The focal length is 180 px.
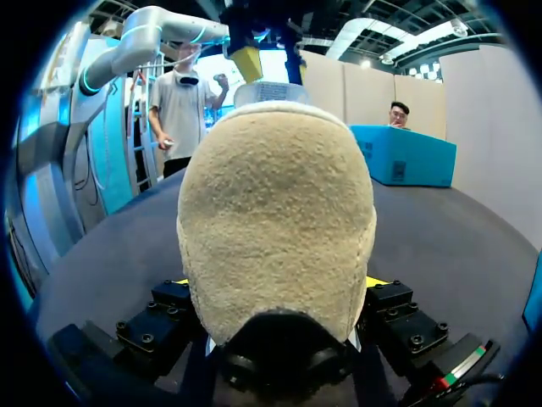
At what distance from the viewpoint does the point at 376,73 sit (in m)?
1.664

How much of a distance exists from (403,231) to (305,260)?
0.214m

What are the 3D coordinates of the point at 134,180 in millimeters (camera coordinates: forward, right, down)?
(1189, -1351, -257)

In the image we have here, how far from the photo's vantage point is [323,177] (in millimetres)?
52

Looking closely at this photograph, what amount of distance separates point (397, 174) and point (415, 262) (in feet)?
0.959

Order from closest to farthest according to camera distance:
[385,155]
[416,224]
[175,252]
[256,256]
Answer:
[256,256] → [175,252] → [416,224] → [385,155]

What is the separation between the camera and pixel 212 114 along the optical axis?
1.822 meters

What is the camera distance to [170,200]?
12.71 inches

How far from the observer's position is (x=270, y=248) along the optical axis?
5.1cm

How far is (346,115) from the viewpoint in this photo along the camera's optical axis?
1889 millimetres

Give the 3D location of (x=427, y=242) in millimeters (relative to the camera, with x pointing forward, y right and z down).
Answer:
(168, 182, 44)

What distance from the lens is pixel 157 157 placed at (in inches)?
52.64

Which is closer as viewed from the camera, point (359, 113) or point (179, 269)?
point (179, 269)

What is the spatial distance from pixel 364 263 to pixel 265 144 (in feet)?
0.170

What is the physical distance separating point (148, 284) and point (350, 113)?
2.362 metres

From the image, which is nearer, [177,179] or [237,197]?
[237,197]

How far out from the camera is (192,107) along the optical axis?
0.924 metres

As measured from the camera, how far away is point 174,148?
3.006ft

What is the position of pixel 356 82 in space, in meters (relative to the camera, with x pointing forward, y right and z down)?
(1.723, 0.934, -1.606)

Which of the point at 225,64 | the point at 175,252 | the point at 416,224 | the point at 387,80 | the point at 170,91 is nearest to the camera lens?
the point at 175,252

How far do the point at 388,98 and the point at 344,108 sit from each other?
29.99 inches

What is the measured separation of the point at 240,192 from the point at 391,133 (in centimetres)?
40.7
